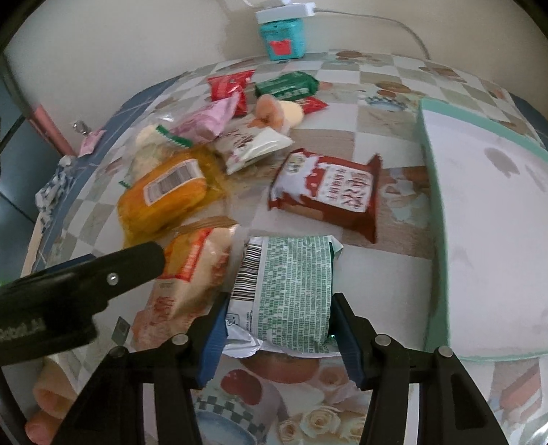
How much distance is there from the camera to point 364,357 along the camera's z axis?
6.3 cm

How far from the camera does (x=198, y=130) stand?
19.0cm

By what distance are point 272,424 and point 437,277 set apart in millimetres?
137

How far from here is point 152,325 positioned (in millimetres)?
104

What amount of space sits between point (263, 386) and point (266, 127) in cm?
20.5

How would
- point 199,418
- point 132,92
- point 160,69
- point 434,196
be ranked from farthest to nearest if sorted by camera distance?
point 132,92 > point 160,69 > point 434,196 > point 199,418

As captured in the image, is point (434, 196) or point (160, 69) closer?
point (434, 196)

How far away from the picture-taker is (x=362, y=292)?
0.403 feet

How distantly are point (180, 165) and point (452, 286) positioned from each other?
0.725ft

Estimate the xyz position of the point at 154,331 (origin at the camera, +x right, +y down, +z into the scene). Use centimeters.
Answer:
(-6.8, 6.0, 10.2)

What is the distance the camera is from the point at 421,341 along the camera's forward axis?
0.097 m

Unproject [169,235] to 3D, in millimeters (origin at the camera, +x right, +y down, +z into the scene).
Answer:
(-92, 10, 181)

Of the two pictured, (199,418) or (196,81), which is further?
(196,81)

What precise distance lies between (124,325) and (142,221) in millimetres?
92

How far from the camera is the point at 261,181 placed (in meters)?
0.188

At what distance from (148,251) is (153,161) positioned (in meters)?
0.139

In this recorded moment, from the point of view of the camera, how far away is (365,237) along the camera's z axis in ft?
0.460

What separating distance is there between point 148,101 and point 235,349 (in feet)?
1.975

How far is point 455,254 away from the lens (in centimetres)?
11.5

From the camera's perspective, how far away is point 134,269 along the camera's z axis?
8.7 cm

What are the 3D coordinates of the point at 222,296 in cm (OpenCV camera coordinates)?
(-2.7, 3.8, 10.8)

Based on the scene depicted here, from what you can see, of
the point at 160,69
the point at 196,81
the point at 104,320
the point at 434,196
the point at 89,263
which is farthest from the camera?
the point at 160,69

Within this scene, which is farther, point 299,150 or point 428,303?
point 299,150
